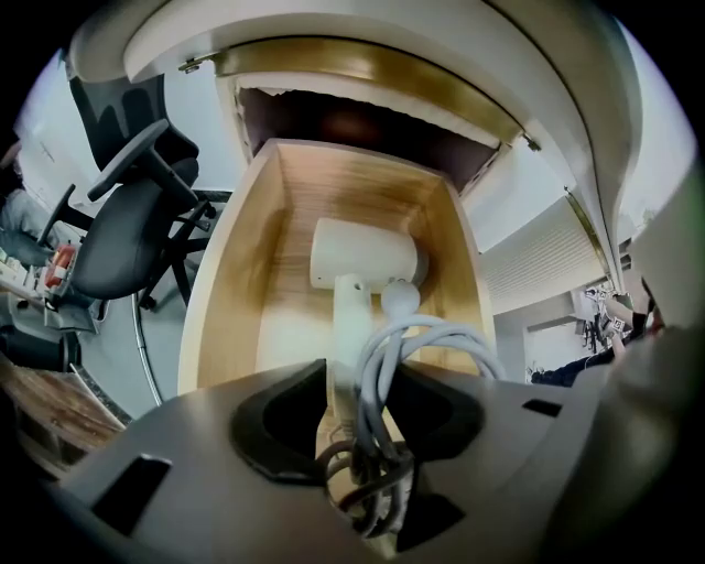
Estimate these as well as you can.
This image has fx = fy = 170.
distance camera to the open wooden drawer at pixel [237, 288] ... 11.3 cm.
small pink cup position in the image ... Small pink cup not visible.
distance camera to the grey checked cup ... Not in this picture.
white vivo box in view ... No.
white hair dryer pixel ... [364, 257]
